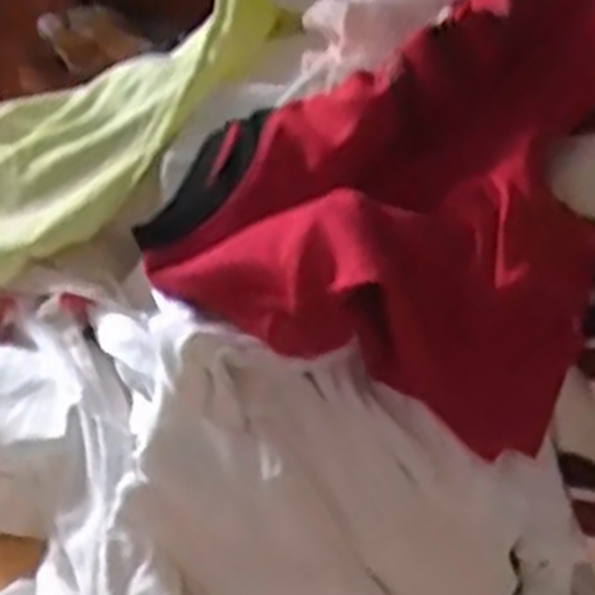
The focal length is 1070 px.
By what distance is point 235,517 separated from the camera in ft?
1.611

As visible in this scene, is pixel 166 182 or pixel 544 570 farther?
pixel 166 182

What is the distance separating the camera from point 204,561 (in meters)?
0.485

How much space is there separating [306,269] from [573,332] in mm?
126

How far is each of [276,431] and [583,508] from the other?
149mm

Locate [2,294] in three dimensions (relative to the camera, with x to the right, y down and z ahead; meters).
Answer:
(-0.178, -0.002, 0.636)

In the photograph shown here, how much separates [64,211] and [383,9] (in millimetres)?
214

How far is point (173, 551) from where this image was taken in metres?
0.481

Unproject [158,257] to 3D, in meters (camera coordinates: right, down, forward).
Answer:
(-0.071, -0.020, 0.547)

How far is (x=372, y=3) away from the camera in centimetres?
59.9

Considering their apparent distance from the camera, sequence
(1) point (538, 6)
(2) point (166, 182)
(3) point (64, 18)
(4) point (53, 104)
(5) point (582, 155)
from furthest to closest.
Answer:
1. (3) point (64, 18)
2. (4) point (53, 104)
3. (2) point (166, 182)
4. (1) point (538, 6)
5. (5) point (582, 155)

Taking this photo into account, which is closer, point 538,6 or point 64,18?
point 538,6

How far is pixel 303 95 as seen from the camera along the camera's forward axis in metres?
0.586

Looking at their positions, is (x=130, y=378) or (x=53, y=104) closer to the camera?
(x=130, y=378)

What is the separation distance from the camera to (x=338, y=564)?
1.645 feet

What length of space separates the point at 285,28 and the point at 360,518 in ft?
1.106

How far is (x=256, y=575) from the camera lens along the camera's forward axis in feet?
1.616

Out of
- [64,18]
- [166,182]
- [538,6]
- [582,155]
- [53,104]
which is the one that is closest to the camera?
[582,155]

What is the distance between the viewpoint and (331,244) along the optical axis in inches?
19.58

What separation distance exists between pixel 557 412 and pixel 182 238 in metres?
0.204

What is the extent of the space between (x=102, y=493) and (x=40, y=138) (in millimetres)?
270

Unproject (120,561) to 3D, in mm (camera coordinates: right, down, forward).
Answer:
(-82, 123, 487)

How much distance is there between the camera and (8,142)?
703mm
